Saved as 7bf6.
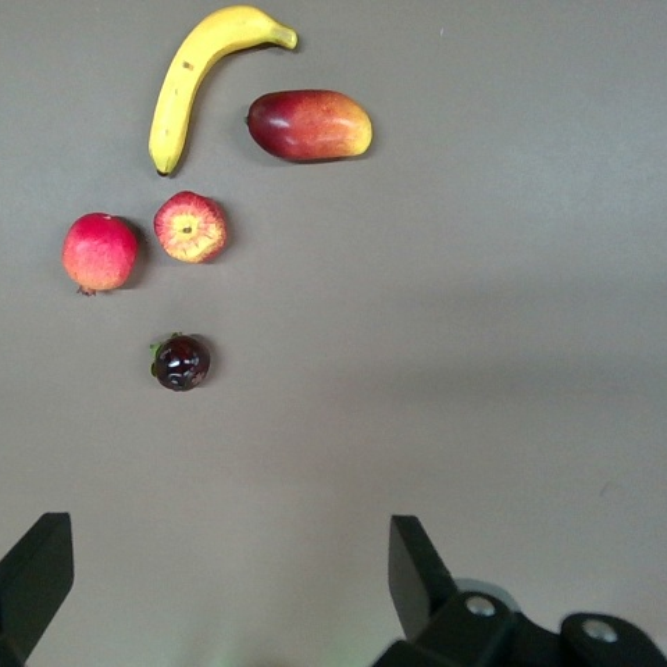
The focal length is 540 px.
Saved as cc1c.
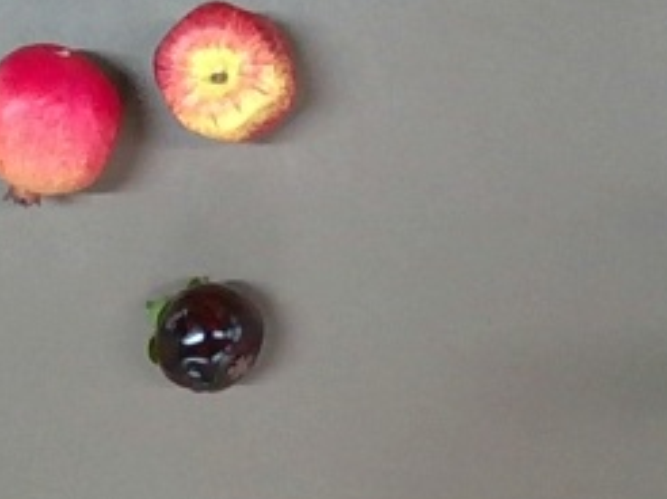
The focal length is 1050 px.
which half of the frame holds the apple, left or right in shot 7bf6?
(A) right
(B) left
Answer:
B
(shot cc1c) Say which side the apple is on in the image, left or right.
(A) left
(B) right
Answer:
A
